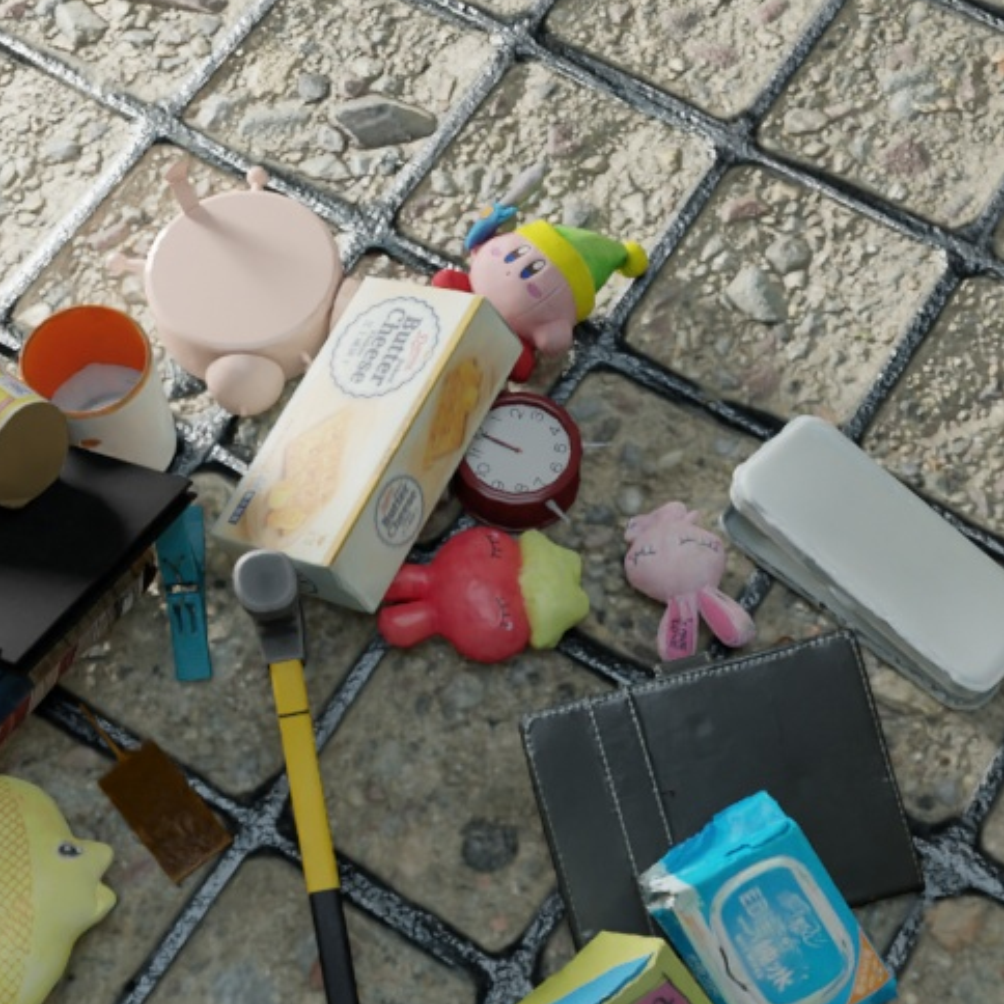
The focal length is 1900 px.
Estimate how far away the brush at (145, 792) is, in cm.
114.6
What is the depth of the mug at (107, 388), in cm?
121.0
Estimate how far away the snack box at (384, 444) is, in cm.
119.3
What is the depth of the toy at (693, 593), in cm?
118.2
